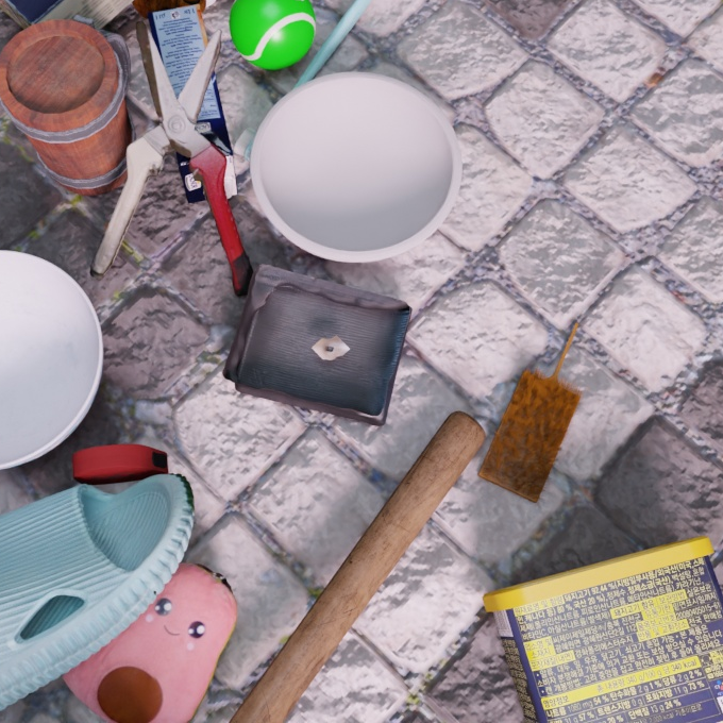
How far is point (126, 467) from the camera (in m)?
0.625
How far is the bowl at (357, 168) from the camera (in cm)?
70.5
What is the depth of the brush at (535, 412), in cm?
66.5
